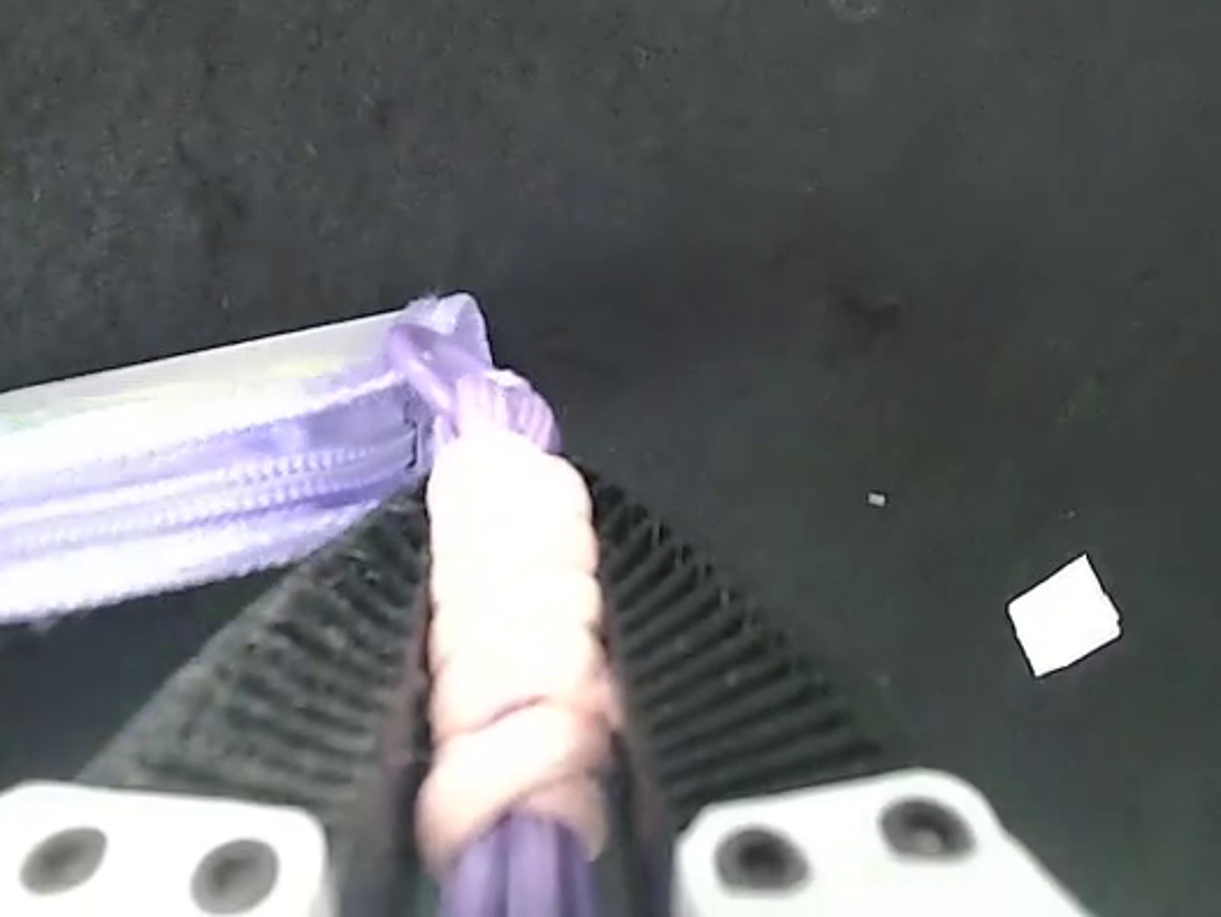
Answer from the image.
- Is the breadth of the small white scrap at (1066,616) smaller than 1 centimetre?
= No
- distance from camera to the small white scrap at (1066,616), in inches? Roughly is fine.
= 10
